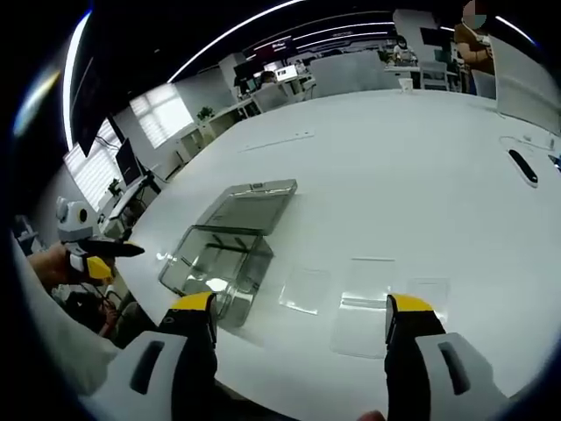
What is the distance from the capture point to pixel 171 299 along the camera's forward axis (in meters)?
0.243

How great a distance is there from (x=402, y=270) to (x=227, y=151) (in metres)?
0.745

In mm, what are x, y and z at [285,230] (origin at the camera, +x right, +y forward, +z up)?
(-15, 274, -25)

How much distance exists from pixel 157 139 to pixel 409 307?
5.079 meters

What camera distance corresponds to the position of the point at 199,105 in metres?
4.141

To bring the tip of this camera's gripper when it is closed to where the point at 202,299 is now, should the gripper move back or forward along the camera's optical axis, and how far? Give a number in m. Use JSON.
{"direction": "back", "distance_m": 0.035}

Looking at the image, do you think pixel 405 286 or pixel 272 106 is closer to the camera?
pixel 405 286

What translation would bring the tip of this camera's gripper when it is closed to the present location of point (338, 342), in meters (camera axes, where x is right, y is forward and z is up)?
(0.030, 0.015, -0.068)

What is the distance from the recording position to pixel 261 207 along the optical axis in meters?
0.321

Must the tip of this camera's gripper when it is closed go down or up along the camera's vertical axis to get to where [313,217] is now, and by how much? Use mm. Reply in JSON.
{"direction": "up", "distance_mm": 49}

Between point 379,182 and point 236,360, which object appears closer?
point 236,360

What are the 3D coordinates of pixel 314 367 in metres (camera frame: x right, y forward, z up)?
(0.018, 0.131, -0.146)

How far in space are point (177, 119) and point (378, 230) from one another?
5.341m

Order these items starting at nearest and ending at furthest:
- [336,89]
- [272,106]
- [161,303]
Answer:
[161,303] → [336,89] → [272,106]

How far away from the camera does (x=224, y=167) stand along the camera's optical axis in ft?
1.861

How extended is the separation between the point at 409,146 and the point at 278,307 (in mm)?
384

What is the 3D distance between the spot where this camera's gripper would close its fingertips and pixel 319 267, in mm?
86

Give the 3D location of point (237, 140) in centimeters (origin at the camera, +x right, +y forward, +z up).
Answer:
(-27.0, 78.1, 33.8)

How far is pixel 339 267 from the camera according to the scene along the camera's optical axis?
0.664ft

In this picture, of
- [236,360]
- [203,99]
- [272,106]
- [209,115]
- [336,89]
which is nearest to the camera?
[236,360]

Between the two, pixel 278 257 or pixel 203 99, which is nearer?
pixel 278 257

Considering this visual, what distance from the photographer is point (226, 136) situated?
979 mm

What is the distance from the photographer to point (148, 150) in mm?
3163

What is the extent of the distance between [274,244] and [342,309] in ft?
0.439

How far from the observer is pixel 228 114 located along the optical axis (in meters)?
3.669

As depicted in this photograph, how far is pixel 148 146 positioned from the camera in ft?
10.313

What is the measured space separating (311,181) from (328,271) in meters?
0.185
